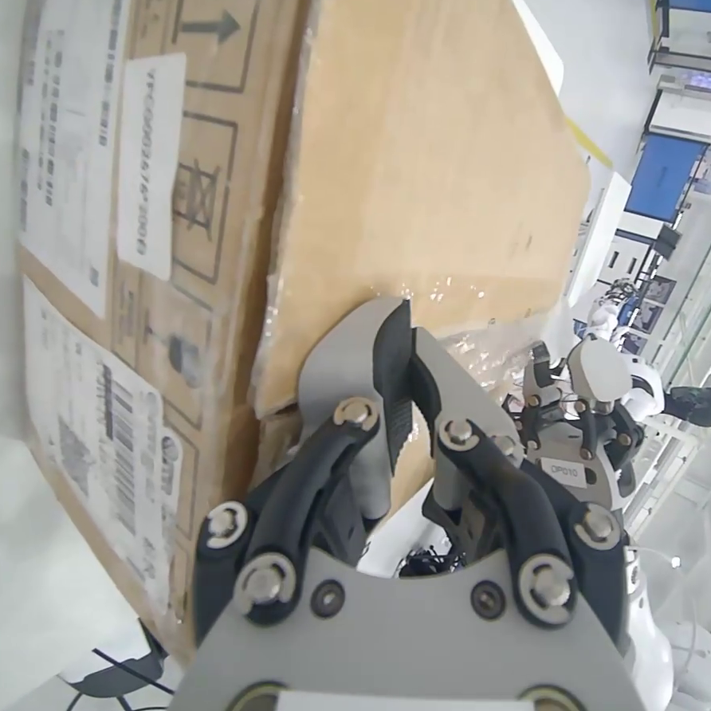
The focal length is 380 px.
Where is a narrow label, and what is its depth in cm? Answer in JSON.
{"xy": [153, 84], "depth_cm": 8.4}
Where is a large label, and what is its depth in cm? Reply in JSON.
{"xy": [75, 68], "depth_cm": 10.5}
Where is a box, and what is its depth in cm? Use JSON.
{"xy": [276, 119], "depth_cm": 6.7}
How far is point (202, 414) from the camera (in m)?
0.09
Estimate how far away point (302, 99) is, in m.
0.07
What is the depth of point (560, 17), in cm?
196.9
